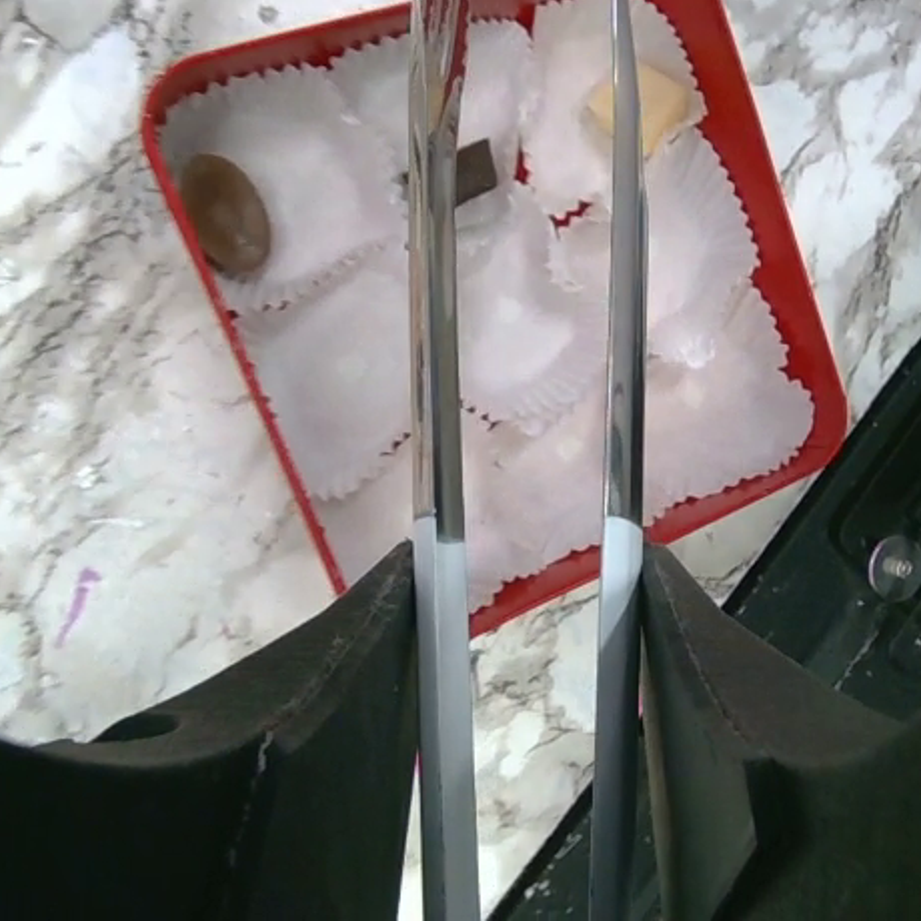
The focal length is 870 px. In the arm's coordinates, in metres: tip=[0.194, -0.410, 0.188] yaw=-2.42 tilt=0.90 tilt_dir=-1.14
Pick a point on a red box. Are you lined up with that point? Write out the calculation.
Red box: pixel (781, 281)
Spot straight below the gripper: (390, 497)
Error right in the image ≈ 0.135 m
Error up in the image ≈ 0.077 m
Image right, in the arm's axes = (cos(yaw), sin(yaw)) = (cos(-2.42), sin(-2.42)) = (-0.751, -0.661)
Image up, in the arm's axes = (-sin(yaw), cos(yaw)) = (0.661, -0.751)
Move = error right × image right + error up × image up = 0.135 × (-0.751, -0.661) + 0.077 × (0.661, -0.751) = (-0.050, -0.147) m
Target = tip + move = (0.194, -0.410) + (-0.050, -0.147) = (0.144, -0.557) m
Length of the move = √((-0.050)² + (-0.147)²) = 0.155 m
Lined up (within 0.02 m)? 0.155 ≥ 0.02, so no
